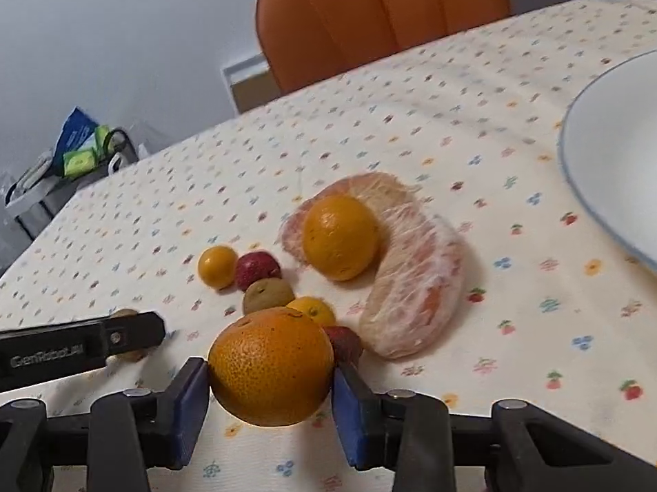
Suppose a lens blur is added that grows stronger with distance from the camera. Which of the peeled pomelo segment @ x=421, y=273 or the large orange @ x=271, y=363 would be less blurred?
the large orange
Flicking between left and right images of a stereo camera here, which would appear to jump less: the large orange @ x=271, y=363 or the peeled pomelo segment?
the peeled pomelo segment
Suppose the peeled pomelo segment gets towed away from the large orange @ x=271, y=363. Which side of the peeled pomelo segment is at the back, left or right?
left
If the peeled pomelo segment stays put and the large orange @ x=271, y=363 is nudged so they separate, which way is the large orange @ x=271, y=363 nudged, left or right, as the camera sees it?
left
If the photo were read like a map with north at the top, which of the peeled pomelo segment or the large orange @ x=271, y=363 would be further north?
the peeled pomelo segment
